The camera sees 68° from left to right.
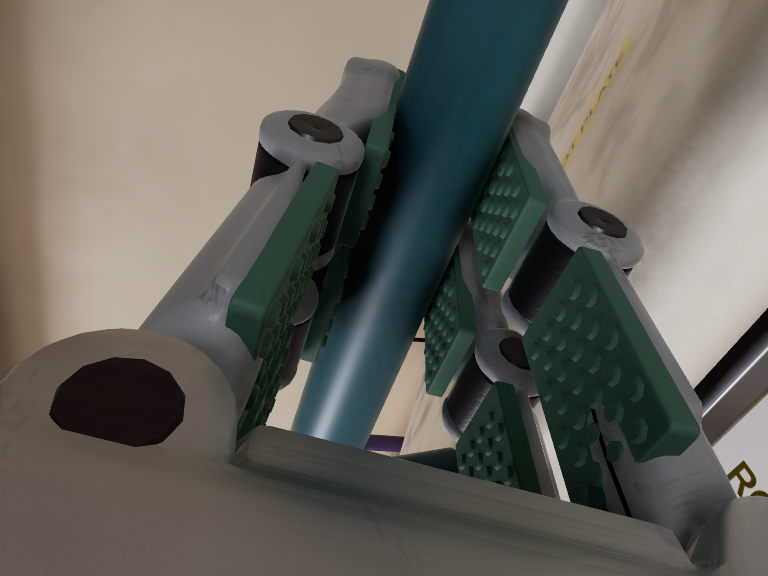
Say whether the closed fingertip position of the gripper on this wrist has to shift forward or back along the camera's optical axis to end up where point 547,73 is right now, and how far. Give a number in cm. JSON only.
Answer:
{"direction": "forward", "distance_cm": 28.0}

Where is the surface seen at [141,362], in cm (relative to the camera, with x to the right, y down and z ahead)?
(-1.8, 0.5, 4.2)

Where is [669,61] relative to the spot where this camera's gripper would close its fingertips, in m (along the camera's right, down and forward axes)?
(0.073, -0.048, 0.031)

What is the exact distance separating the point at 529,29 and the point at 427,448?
0.821ft

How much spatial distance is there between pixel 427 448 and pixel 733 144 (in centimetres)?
22.9

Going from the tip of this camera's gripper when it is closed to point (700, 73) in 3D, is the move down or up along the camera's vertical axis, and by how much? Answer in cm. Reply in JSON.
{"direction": "up", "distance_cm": 3.4}

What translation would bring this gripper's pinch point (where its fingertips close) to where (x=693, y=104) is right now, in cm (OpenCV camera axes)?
(6.3, -2.5, -0.1)

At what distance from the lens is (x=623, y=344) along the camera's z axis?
0.068m

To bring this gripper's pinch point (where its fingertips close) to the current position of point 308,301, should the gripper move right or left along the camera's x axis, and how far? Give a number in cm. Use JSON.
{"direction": "left", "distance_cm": 2.0}

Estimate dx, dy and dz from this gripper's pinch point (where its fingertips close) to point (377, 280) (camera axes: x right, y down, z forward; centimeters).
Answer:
(-0.8, 1.4, -0.9)

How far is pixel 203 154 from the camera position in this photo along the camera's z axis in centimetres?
64.6

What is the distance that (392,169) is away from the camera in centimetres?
10.7

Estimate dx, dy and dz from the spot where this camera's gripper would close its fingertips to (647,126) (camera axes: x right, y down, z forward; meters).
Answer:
(0.065, -0.028, 0.026)

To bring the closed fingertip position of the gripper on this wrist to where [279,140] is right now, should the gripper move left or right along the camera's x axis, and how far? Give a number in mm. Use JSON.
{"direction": "left", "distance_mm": 21}

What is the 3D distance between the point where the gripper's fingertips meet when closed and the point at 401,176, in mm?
23

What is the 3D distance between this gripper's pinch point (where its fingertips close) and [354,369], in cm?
3.8

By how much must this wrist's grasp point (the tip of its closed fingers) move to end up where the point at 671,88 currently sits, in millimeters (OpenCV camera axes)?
(68, -36, 19)

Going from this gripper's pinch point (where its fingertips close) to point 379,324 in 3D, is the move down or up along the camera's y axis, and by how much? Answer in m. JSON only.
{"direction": "down", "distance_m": 0.024}

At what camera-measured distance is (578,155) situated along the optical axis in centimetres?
22.9

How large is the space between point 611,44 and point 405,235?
0.203 metres
